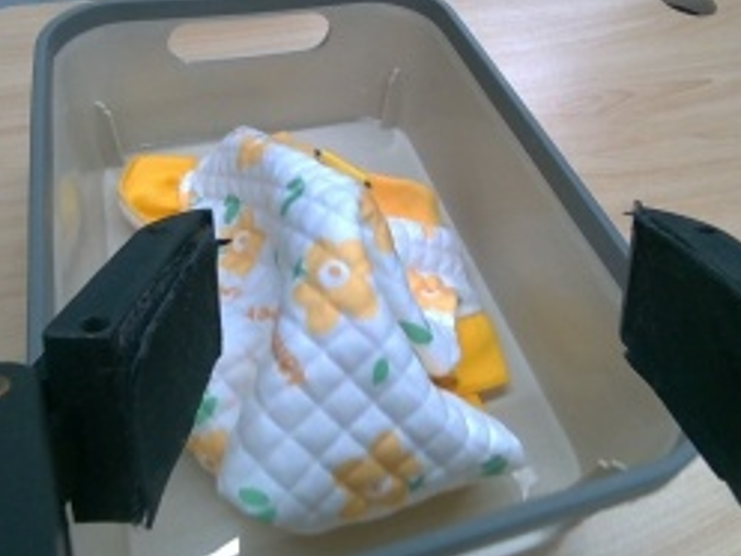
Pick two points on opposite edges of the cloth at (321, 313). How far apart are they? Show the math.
True span ≈ 14.3 cm
Endpoints: (274, 138), (376, 516)
Apparent span = sqrt((376 - 274)^2 + (516 - 138)^2) = 392 px
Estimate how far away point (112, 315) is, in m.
0.070
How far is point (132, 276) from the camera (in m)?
0.079
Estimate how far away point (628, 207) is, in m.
0.369
